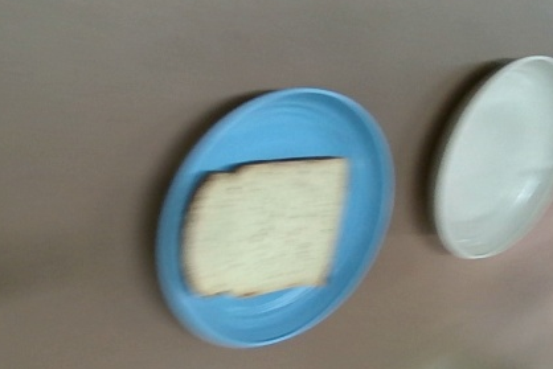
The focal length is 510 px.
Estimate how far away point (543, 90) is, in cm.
49.4
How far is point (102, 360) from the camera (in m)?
0.364
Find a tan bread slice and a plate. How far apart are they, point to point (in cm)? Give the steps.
Tan bread slice: pixel (263, 221), depth ≈ 37.2 cm
Plate: pixel (298, 122), depth ≈ 36.9 cm
Difference in the image plane ≈ 7.5 cm
Depth difference = 37.2 − 36.9 = 0.3 cm
Straight-line distance = √(difference in the image plane² + depth difference²) = √(7.5² + 0.3²) = 7.5 cm
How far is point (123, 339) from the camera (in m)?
0.366
